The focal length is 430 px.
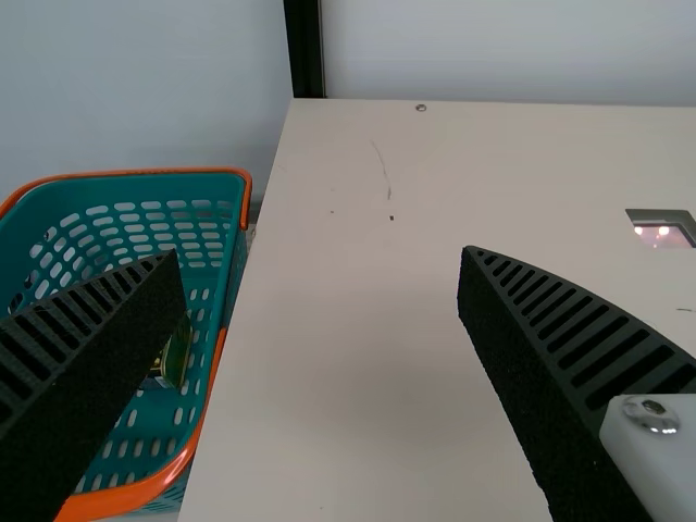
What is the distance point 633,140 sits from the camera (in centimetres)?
49.6

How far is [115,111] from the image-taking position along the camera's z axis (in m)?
0.634

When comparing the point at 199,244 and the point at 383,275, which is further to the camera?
the point at 199,244

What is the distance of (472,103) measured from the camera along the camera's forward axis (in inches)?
21.72

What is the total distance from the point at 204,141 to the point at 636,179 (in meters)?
0.587

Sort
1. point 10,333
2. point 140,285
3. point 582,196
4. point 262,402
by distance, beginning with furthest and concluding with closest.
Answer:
point 582,196
point 262,402
point 140,285
point 10,333

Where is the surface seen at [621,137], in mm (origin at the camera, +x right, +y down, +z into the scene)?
(325, -139, 500)

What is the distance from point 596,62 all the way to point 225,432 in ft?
2.024

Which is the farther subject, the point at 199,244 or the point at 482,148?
the point at 199,244

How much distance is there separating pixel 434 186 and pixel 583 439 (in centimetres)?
38.9

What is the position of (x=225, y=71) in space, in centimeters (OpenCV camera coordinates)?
(-16.9, -25.3, 58.2)

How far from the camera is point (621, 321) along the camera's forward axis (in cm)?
8.4

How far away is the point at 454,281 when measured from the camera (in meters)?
0.361

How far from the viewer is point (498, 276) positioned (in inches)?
4.20

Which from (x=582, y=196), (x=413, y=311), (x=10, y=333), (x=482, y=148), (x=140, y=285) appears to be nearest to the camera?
(x=10, y=333)

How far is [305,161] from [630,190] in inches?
13.58

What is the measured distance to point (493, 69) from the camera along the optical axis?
1.857ft

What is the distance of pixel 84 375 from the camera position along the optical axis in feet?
0.275

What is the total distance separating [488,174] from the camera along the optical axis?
1.490 feet

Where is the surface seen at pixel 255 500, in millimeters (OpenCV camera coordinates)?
(-56, 148, 252)

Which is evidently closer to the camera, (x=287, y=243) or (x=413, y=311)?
(x=413, y=311)

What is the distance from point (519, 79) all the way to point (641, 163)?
0.198m
